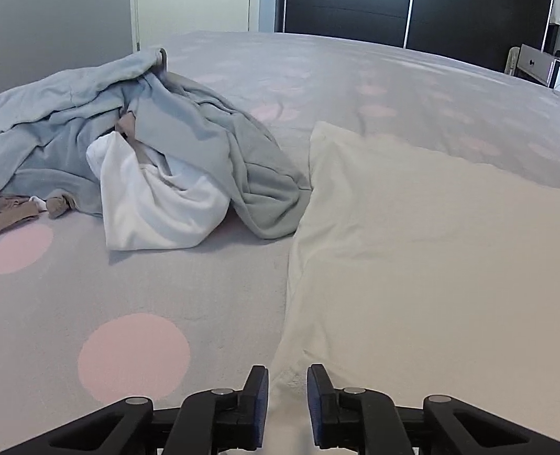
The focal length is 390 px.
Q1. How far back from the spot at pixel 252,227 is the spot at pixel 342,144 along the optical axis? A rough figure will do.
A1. 7 inches.

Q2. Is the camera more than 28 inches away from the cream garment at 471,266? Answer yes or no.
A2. No.

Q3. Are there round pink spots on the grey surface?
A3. Yes, there are.

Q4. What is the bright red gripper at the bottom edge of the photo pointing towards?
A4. The gripper is black, not red; it points towards the cream cloth.

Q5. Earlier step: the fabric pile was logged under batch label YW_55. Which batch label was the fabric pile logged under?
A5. YW_55

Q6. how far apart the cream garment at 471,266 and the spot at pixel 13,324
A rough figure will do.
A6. 14 inches.

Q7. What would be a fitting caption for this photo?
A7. A black gripper reaches towards a cream cloth on a spotted surface, with a heap of grey and white fabric nearby.

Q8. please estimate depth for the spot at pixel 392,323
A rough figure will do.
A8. 10 inches.

